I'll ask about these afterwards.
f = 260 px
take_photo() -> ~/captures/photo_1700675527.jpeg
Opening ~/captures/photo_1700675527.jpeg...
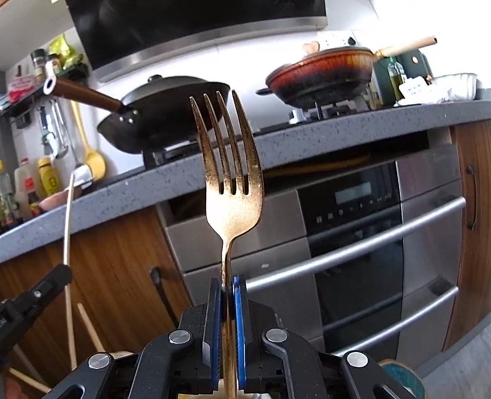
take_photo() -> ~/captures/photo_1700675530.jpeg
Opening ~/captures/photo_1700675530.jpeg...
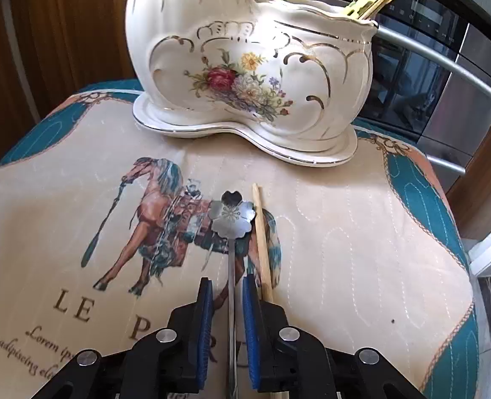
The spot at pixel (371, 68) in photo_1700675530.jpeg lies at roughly 0.138 m from the camera.
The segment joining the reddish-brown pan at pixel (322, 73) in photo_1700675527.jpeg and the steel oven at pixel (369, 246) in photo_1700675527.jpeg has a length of 0.414 m.
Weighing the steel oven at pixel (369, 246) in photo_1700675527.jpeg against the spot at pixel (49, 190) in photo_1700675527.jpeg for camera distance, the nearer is the steel oven at pixel (369, 246) in photo_1700675527.jpeg.
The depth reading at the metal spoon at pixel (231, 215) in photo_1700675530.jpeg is 0.158 m.
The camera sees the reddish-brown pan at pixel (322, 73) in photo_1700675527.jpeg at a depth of 0.550 m.
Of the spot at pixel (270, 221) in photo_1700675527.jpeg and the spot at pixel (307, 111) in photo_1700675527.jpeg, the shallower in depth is the spot at pixel (270, 221) in photo_1700675527.jpeg.
